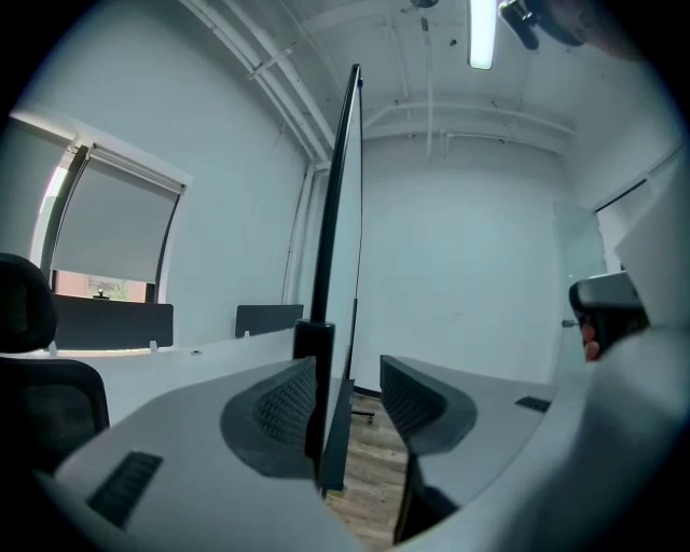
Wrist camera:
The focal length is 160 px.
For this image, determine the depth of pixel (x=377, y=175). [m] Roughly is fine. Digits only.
2.0
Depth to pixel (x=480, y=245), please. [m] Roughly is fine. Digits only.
1.5
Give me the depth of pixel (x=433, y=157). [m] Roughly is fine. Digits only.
1.7
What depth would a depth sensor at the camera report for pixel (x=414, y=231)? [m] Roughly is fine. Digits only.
1.7
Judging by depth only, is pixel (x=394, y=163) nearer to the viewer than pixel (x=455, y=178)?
no
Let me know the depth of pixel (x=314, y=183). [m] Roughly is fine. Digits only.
2.0
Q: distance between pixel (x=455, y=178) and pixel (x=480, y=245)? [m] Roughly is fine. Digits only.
0.9
